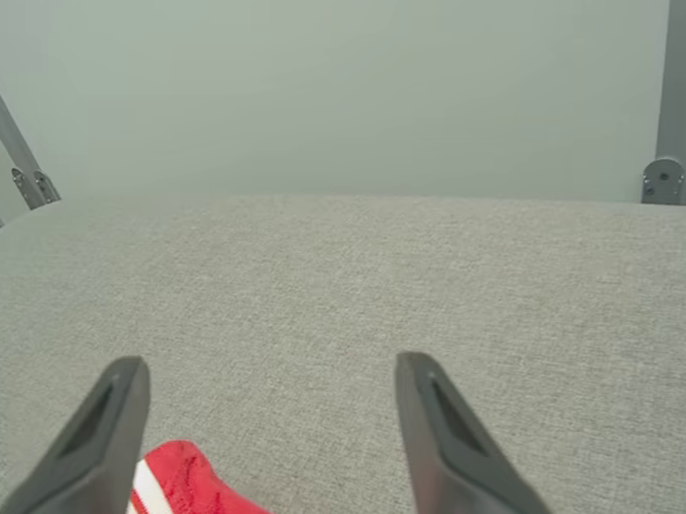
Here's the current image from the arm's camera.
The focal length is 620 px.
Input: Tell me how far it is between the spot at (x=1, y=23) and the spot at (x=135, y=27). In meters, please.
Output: 0.257 m
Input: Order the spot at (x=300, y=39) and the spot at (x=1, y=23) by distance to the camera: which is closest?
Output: the spot at (x=300, y=39)
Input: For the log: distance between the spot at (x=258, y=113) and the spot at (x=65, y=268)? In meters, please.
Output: 0.417 m
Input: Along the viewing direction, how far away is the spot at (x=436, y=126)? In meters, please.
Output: 0.755 m
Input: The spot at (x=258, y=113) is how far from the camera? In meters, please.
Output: 0.837 m
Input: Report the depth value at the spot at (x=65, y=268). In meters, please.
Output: 0.489 m
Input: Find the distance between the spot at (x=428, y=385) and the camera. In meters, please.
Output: 0.097 m
